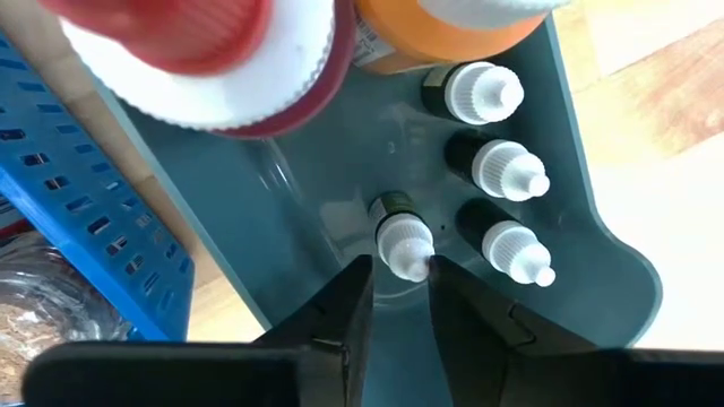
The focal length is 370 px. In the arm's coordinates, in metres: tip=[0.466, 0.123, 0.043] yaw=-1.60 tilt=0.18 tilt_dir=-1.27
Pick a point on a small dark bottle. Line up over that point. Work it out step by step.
Small dark bottle: pixel (394, 213)
Spot straight below the gripper: (399, 270)
Offset right in the image ≈ 0.004 m
Offset up in the image ≈ 0.011 m
Image right, in the arm's axes = (cos(yaw), sin(yaw)) = (cos(-1.60), sin(-1.60)) = (-0.029, -1.000)
Image up, in the arm's axes = (-sin(yaw), cos(yaw)) = (1.000, -0.029)
Move = offset right × image right + offset up × image up = 0.004 × (-0.029, -1.000) + 0.011 × (1.000, -0.029) = (0.011, -0.004) m
Target = tip + move = (0.466, 0.123) + (0.011, -0.004) = (0.477, 0.119) m
Length of the move = √(0.011² + (-0.004)²) = 0.012 m
Lined up to begin with (within 0.02 m)? 0.012 < 0.02, so yes
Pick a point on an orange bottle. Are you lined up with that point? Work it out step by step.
Orange bottle: pixel (440, 27)
Spot straight below the gripper: (399, 270)
Offset right in the image ≈ -0.006 m, after correcting for the viewing angle (in raw pixels, the point is right of the landing spot)
Offset up in the image ≈ 0.060 m
Image right, in the arm's axes = (cos(yaw), sin(yaw)) = (cos(-1.60), sin(-1.60)) = (-0.029, -1.000)
Image up, in the arm's axes = (-sin(yaw), cos(yaw)) = (1.000, -0.029)
Move = offset right × image right + offset up × image up = -0.006 × (-0.029, -1.000) + 0.060 × (1.000, -0.029) = (0.060, 0.004) m
Target = tip + move = (0.466, 0.123) + (0.060, 0.004) = (0.526, 0.127) m
Length of the move = √(0.060² + 0.004²) = 0.060 m
Lined up (within 0.02 m)? 0.060 ≥ 0.02, so no
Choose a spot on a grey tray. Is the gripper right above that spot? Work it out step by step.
Grey tray: pixel (571, 266)
Spot straight below the gripper: (399, 270)
Offset right in the image ≈ 0.064 m
Offset up in the image ≈ -0.007 m
Image right, in the arm's axes = (cos(yaw), sin(yaw)) = (cos(-1.60), sin(-1.60)) = (-0.029, -1.000)
Image up, in the arm's axes = (-sin(yaw), cos(yaw)) = (1.000, -0.029)
Move = offset right × image right + offset up × image up = 0.064 × (-0.029, -1.000) + (-0.007) × (1.000, -0.029) = (-0.009, -0.064) m
Target = tip + move = (0.466, 0.123) + (-0.009, -0.064) = (0.457, 0.059) m
Length of the move = √((-0.009)² + (-0.064)²) = 0.065 m
Lined up (within 0.02 m)? 0.065 ≥ 0.02, so no
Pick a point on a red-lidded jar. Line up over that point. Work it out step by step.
Red-lidded jar: pixel (215, 57)
Spot straight below the gripper: (399, 270)
Offset right in the image ≈ -0.034 m
Offset up in the image ≈ 0.053 m
Image right, in the arm's axes = (cos(yaw), sin(yaw)) = (cos(-1.60), sin(-1.60)) = (-0.029, -1.000)
Image up, in the arm's axes = (-sin(yaw), cos(yaw)) = (1.000, -0.029)
Move = offset right × image right + offset up × image up = -0.034 × (-0.029, -1.000) + 0.053 × (1.000, -0.029) = (0.054, 0.032) m
Target = tip + move = (0.466, 0.123) + (0.054, 0.032) = (0.520, 0.155) m
Length of the move = √(0.054² + 0.032²) = 0.063 m
Lined up to begin with (within 0.02 m)? 0.063 ≥ 0.02, so no
